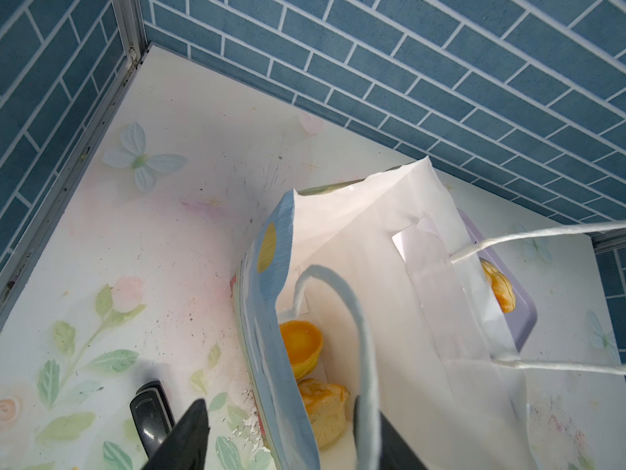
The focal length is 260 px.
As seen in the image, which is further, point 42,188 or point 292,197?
point 42,188

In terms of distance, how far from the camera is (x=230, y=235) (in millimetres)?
403

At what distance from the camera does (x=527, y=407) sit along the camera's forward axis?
20.12 inches

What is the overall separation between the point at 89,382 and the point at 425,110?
2.206 feet

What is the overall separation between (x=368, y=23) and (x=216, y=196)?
344mm

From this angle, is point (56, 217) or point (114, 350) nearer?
point (114, 350)

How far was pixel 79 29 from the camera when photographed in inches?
14.13

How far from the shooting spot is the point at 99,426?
0.858 feet

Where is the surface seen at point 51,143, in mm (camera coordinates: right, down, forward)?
(-366, -121, 335)

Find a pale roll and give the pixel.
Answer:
[322, 406]

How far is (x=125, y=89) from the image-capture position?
1.394ft

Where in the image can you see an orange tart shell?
(303, 342)

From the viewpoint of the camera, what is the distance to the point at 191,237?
37.8cm

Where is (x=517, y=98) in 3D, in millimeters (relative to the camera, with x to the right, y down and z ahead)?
(340, -214, 520)

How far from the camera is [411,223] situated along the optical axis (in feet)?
0.63

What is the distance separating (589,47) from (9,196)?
0.80 meters

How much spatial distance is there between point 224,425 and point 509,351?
31.6cm

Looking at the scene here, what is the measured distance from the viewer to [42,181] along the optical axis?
0.33 meters

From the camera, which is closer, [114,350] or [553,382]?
[114,350]
